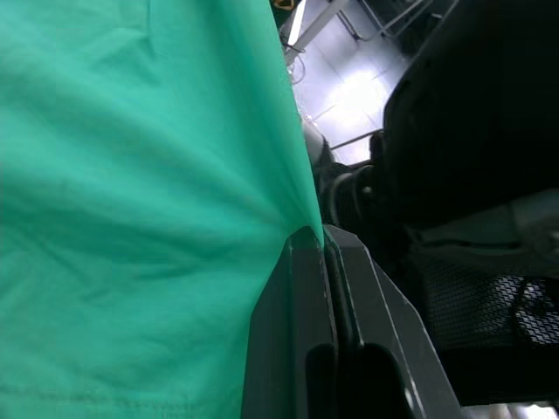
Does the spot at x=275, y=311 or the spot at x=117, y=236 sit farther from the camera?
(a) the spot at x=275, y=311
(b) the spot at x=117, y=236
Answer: b
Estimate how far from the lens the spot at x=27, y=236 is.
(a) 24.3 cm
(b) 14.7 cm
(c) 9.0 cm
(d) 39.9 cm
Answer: c
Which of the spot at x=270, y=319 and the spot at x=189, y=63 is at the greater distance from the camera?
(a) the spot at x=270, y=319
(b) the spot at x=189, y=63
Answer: b
